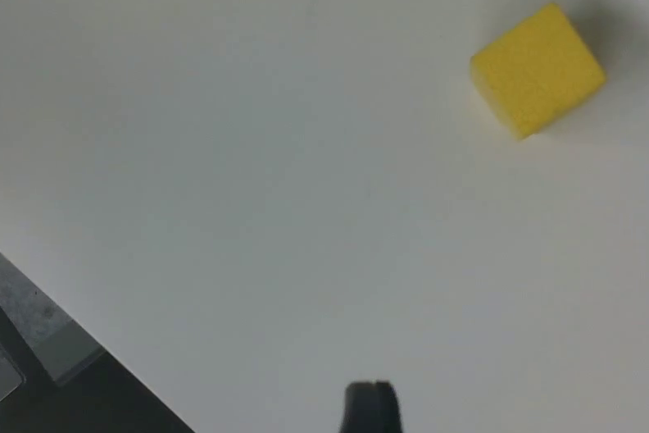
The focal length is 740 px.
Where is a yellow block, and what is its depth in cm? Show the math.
Pixel: (537, 70)
Edges: (507, 32), (564, 114)
Size in the image = sqrt((564 - 507)**2 + (114 - 32)**2) = 100 px
Actual size ~ 3.6 cm
Depth = focal length * actual size / size in the image = 740 * 3.6 / 100 = 26.6 cm
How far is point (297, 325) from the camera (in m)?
0.332
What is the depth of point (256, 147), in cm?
33.4
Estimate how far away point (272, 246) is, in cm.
33.4
